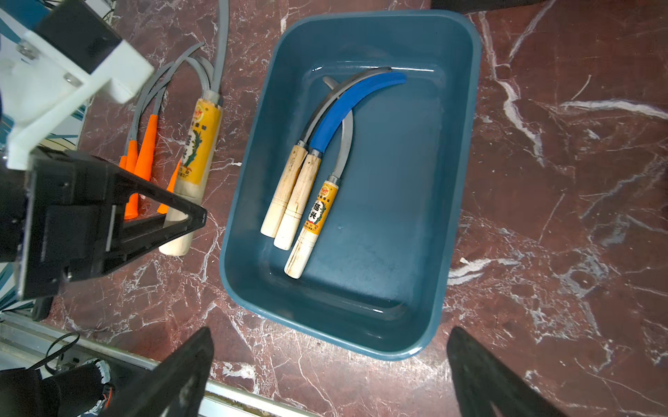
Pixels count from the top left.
| Camera frame vertical offset sign from the gripper axis for the blue blade at pixel (379, 81) | up |
| remaining end effector advance to the shallow dark teal plastic tray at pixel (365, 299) | 6 inches |
| forward TCP travel left to the blue blade at pixel (379, 81) | 12 inches |
